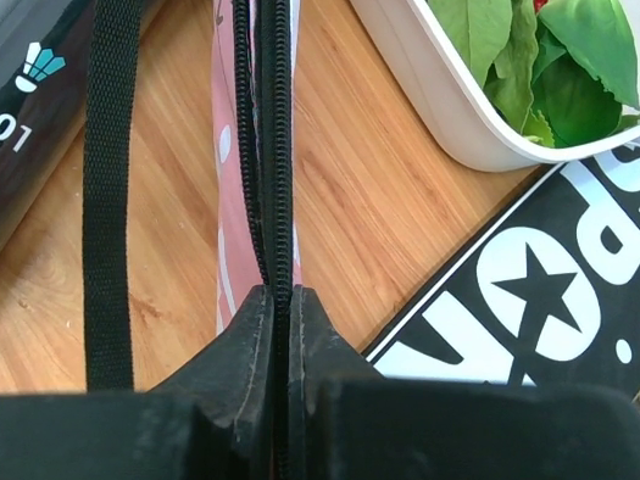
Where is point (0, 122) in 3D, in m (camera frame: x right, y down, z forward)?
(-0.160, -0.059, 0.250)

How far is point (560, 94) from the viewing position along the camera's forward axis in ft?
1.326

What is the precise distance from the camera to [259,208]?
133 mm

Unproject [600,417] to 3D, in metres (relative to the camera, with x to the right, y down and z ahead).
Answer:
(0.018, 0.012, 0.035)

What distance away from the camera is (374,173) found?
412 mm

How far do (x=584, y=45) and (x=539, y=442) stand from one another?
1.394 feet

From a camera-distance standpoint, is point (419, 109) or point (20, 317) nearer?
point (20, 317)

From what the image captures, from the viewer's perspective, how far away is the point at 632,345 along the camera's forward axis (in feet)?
1.366

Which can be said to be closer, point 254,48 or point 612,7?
point 254,48

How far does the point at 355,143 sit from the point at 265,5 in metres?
0.290

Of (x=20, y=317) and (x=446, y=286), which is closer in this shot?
(x=20, y=317)

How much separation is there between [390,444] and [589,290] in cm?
43.6

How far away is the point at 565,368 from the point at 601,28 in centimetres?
25.4

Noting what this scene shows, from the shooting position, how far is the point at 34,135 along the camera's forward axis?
259mm

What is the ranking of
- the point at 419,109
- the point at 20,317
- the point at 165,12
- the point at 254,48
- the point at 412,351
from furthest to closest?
the point at 419,109
the point at 165,12
the point at 412,351
the point at 20,317
the point at 254,48

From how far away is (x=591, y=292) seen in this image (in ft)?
1.371

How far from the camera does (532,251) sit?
413 mm

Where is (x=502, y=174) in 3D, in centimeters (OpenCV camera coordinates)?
(15.7, -5.6, 46.5)

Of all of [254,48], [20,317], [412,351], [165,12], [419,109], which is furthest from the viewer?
[419,109]

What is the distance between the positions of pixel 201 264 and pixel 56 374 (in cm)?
10.7

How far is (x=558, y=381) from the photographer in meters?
0.380

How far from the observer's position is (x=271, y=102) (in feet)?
0.417

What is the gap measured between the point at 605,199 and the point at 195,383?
0.465 metres
